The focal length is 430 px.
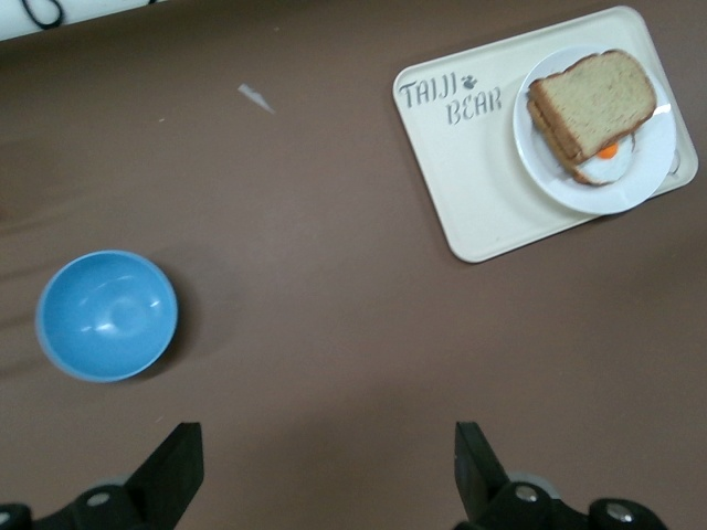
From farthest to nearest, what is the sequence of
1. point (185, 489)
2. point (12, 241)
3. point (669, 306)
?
1. point (669, 306)
2. point (12, 241)
3. point (185, 489)

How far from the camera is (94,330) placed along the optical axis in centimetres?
47.1

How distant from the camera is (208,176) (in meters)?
0.52

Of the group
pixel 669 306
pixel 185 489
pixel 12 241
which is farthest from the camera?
pixel 669 306

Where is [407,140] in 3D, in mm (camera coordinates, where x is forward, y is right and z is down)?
(548, 64, -165)

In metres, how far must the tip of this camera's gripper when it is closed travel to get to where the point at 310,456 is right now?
0.38

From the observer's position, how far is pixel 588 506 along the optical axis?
0.53m

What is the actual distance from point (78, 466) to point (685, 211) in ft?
2.72

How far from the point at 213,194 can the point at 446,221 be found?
289 mm

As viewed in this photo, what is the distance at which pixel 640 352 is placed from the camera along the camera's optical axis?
0.56 metres

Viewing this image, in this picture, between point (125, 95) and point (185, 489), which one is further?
point (125, 95)

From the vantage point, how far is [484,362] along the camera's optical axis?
53.4 centimetres

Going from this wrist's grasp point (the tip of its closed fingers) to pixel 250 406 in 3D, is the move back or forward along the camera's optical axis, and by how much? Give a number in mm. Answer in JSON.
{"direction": "forward", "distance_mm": 334}

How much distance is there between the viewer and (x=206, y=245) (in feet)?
1.67

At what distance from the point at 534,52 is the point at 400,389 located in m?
0.48

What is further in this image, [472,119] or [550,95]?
[472,119]

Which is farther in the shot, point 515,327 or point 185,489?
point 515,327

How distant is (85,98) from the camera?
0.51 m

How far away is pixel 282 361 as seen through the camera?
50.7 cm

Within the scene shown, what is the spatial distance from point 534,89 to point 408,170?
18.0cm

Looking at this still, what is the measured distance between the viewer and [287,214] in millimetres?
522

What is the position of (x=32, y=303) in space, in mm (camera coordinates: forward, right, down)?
(481, -369, 38)

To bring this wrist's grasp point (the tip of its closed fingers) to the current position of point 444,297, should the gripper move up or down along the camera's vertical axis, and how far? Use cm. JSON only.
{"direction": "up", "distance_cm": 2.7}

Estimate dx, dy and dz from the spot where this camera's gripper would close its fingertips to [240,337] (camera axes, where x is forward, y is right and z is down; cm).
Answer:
(34.0, -12.7, 1.7)

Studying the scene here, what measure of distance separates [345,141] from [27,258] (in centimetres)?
39.5

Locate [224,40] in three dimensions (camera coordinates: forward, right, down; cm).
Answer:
(53.2, -16.6, -28.8)

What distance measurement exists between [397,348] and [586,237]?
0.29m
